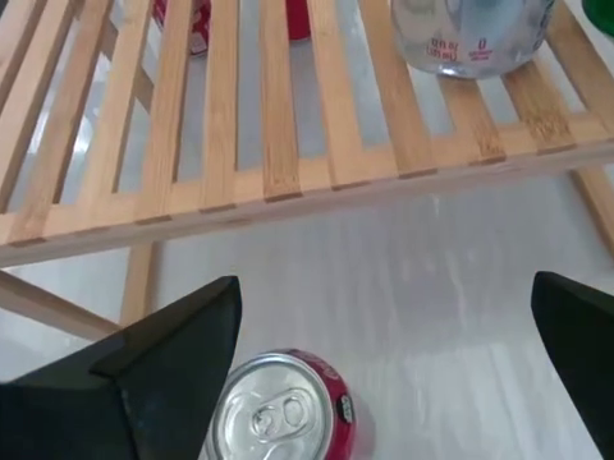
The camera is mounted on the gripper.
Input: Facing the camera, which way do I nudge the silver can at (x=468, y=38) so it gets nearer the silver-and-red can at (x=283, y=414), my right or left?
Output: Right
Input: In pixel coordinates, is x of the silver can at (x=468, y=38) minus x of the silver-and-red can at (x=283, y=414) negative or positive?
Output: Positive
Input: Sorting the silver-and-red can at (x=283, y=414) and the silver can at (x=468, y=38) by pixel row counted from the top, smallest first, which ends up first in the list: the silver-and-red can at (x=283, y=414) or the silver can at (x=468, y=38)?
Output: The silver can
